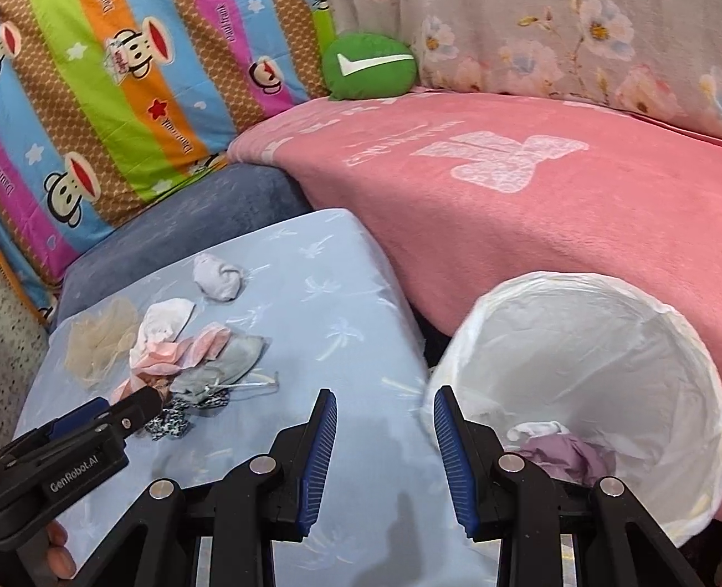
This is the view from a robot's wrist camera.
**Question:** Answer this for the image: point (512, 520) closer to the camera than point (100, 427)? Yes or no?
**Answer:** yes

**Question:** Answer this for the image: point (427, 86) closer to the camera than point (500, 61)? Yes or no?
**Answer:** no

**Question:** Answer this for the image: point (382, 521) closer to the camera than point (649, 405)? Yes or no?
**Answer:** yes

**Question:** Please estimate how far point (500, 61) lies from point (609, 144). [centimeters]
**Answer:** about 57.1 cm

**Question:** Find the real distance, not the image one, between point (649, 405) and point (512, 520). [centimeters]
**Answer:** about 32.1 cm

